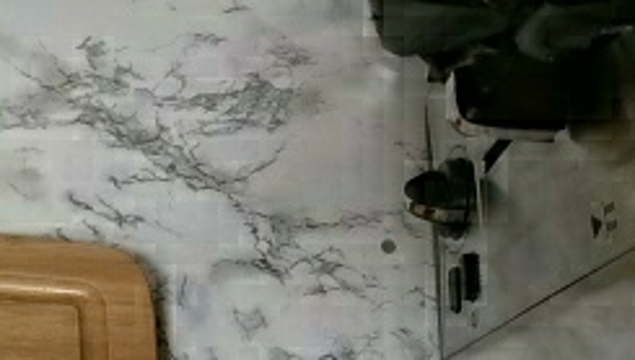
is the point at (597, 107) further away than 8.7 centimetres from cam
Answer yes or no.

Yes.

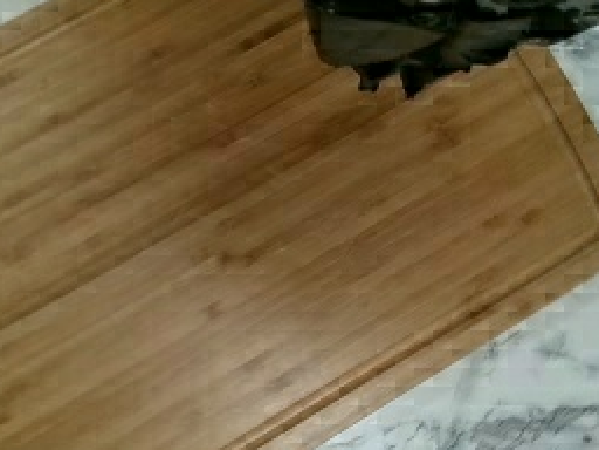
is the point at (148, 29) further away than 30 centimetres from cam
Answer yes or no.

Yes.

